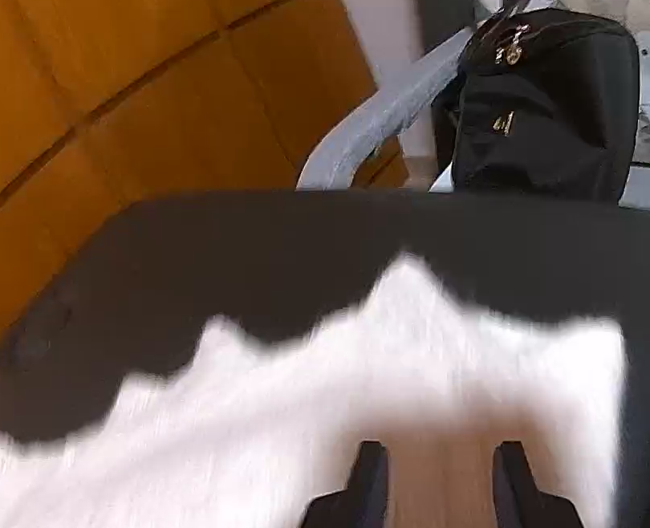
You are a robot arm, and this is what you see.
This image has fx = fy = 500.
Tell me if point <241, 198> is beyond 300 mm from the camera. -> yes
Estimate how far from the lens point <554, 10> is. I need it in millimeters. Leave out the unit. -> 514
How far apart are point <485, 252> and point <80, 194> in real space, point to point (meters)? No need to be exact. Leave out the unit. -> 0.78
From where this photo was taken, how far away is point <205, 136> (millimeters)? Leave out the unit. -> 985
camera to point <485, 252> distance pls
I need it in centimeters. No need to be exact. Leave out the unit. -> 29
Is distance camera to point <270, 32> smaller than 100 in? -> yes
